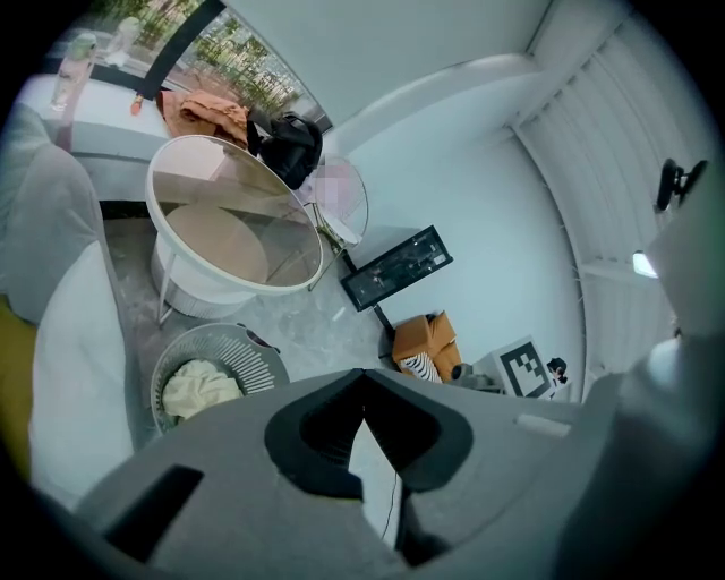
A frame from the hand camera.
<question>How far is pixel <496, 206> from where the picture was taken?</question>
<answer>About 1.56 meters.</answer>
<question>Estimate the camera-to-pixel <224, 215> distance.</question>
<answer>About 0.60 meters.</answer>
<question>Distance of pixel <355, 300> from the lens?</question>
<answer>About 1.78 meters.</answer>
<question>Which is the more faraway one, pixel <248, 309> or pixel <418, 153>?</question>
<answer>Pixel <418, 153>.</answer>
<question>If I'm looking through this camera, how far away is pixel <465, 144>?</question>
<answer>About 1.48 meters.</answer>
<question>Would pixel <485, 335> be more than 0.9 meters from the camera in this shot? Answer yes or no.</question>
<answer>Yes.</answer>
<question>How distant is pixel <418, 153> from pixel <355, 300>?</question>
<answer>About 1.57 meters.</answer>
